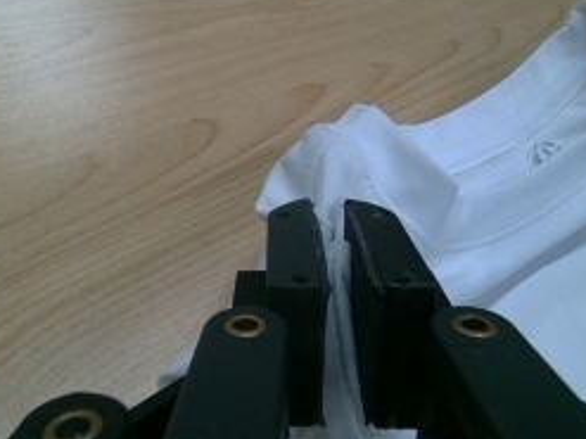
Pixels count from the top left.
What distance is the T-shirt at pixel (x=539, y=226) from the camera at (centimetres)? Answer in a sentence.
The estimated depth of the T-shirt at pixel (x=539, y=226) from the camera is 15.0 centimetres.
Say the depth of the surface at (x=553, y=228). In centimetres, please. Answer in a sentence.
Looking through the camera, the surface at (x=553, y=228) is about 15.0 centimetres away.
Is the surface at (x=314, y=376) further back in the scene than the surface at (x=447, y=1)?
no
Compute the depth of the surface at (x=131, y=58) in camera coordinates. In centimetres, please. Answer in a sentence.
From the viewpoint of this photo, the surface at (x=131, y=58) is 18.8 centimetres away.
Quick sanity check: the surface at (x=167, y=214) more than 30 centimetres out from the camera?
no
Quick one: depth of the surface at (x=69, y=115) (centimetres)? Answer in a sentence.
Seen from the camera, the surface at (x=69, y=115) lies at a depth of 16.6 centimetres.
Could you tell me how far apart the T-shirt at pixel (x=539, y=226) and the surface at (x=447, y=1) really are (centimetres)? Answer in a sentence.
A string stretched from the T-shirt at pixel (x=539, y=226) to the surface at (x=447, y=1) would measure 16.4 centimetres.
